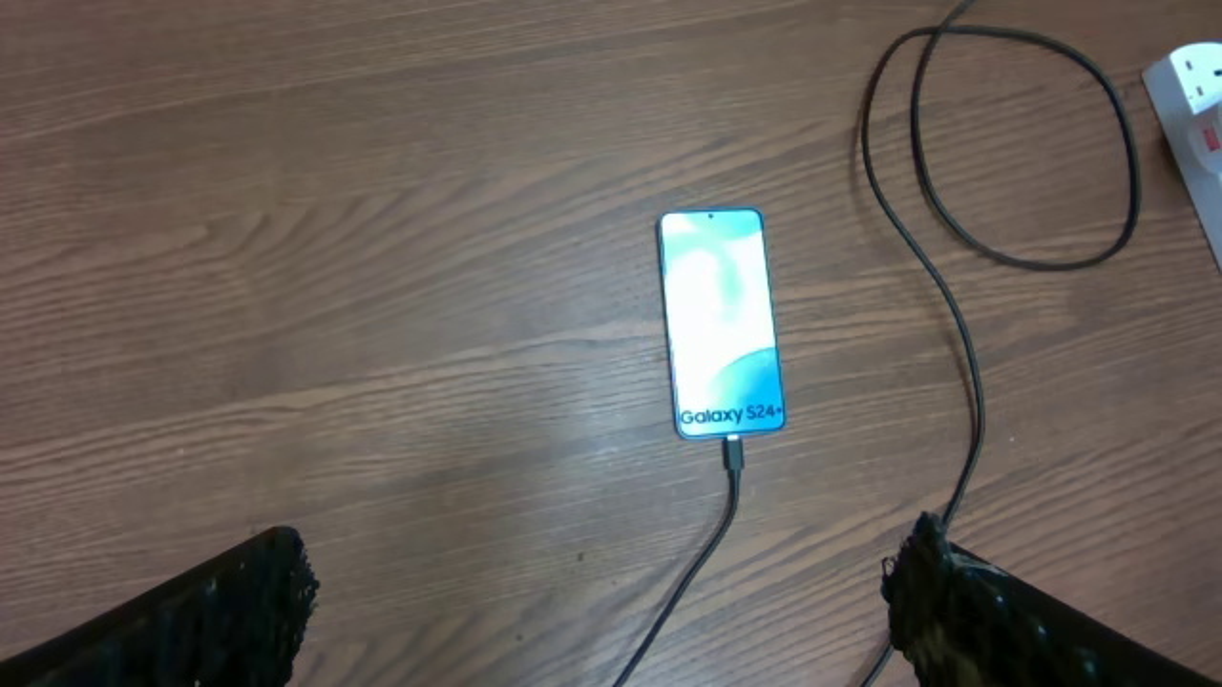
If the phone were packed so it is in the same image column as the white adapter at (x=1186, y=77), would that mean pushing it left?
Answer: no
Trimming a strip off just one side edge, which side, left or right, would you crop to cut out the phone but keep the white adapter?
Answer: left
